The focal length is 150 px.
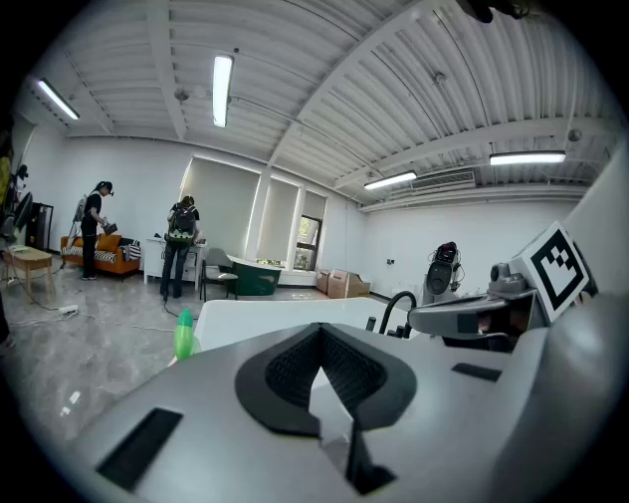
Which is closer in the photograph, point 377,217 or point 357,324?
point 357,324

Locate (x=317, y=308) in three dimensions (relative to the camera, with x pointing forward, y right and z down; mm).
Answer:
(1035, 24, 406)

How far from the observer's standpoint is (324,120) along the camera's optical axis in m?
1.704

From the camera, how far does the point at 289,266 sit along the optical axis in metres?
3.505

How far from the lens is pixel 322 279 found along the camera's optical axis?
11.331 feet

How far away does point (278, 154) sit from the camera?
99.10 inches

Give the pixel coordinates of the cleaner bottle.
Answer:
[185, 336]

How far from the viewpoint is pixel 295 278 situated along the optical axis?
3.538 m

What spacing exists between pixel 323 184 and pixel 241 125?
2.137 m

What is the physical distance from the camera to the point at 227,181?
270.5 cm

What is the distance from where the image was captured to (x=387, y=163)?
2.238 metres

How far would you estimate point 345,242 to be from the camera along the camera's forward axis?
412.6 centimetres

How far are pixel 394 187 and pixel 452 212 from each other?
4.743 ft

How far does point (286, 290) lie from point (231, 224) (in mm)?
1813

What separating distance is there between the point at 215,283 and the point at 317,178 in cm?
314.3

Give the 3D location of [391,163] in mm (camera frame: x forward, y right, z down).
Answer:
(2169, 1299, -1488)

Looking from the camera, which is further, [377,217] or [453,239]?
[377,217]
